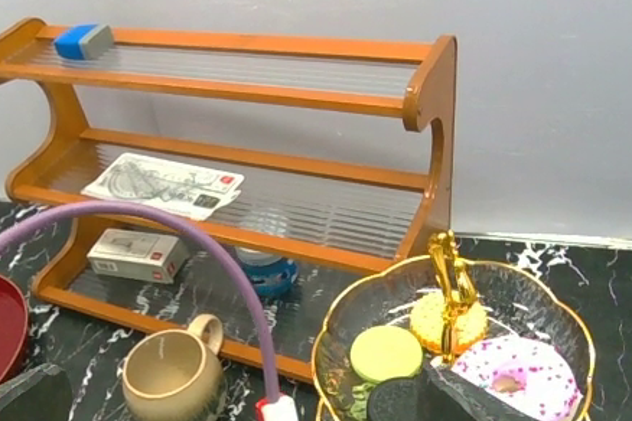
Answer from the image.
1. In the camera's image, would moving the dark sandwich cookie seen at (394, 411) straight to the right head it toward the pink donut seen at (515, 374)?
yes
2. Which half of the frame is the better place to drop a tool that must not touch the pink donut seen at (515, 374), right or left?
left
